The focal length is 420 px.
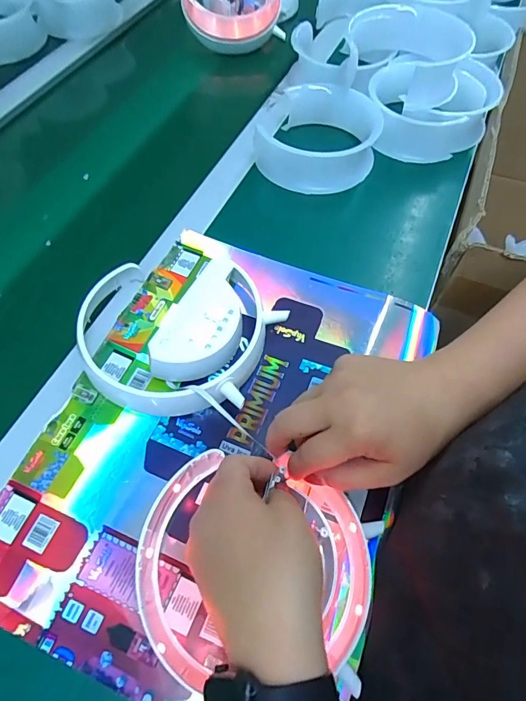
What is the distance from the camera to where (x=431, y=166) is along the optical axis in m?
0.535

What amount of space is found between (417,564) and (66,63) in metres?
0.881

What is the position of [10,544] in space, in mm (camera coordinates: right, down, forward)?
(-181, 139, 304)

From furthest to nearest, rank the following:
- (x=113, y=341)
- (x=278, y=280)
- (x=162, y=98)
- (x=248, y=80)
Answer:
(x=162, y=98) > (x=248, y=80) > (x=278, y=280) > (x=113, y=341)

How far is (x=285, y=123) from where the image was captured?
0.566 metres

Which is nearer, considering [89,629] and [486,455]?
[486,455]

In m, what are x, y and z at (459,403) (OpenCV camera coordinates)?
(0.126, 0.034, 0.271)

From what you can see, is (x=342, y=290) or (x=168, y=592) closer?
(x=168, y=592)

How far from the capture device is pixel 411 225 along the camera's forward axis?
1.569 ft

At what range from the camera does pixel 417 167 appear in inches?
21.22

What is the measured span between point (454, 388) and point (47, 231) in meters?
0.448

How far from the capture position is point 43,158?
67.1cm

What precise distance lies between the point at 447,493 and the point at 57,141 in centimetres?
77.4

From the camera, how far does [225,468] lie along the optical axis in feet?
0.893

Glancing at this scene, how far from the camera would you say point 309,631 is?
19.6 centimetres

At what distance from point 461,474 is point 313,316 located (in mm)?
218

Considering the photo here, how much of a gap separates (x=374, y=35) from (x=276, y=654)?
672mm

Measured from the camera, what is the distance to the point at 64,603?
0.944ft

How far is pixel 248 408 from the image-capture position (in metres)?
0.363

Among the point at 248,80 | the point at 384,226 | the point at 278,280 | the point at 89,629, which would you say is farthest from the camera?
the point at 248,80

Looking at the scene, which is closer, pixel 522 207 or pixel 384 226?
pixel 384 226

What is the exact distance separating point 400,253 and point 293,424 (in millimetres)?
264

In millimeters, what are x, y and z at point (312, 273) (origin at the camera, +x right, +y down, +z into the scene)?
(51, -78, 433)
